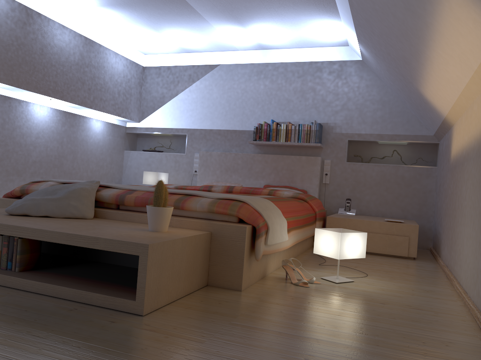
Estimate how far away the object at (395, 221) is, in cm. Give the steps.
Opposite edges: (384, 220), (404, 221)
Actual size ≈ 19.8 cm
Size in pixels = √((404 - 384)² + (221 - 220)²) = 20 px
Focal length ≈ 420 px
Distance from the camera = focal length · actual size / size in pixels = 420 · 19.8 / 20 = 415.8 cm
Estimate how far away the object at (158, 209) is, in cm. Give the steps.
Opposite edges: (162, 181), (149, 230)
Actual size ≈ 27.5 cm
Size in pixels = √((162 - 149)² + (230 - 181)²) = 51 px
Distance from the camera = focal length · actual size / size in pixels = 420 · 27.5 / 51 = 226.5 cm
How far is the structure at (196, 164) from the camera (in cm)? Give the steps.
Opposite edges: (197, 152), (195, 173)
Actual size ≈ 29.2 cm
Size in pixels = √((197 - 195)² + (173 - 152)²) = 21 px
Distance from the camera = focal length · actual size / size in pixels = 420 · 29.2 / 21 = 584.0 cm
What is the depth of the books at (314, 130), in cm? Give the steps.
Opposite edges: (314, 120), (314, 143)
Actual size ≈ 28.1 cm
Size in pixels = 143 - 120 = 23 px
Distance from the camera = focal length · actual size / size in pixels = 420 · 28.1 / 23 = 513.1 cm
